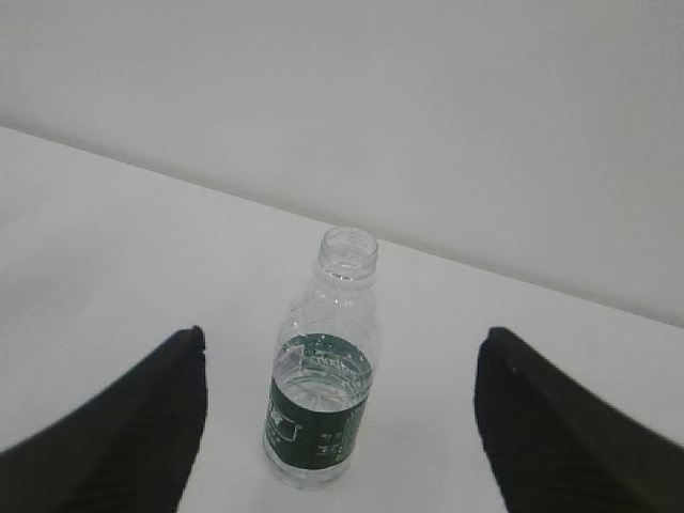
Q1. Please tell me the depth of the bottle at (326, 342) as seen from the camera. Give it in centimeters.
A1. 27.6 cm.

Q2. Hey, how wide's the bottle at (326, 342) (centimeters)?
A2. 5.6 cm.

Q3. What's the range from the camera to the green label at (314, 440) (centimeters)?
A3. 29.8 cm.

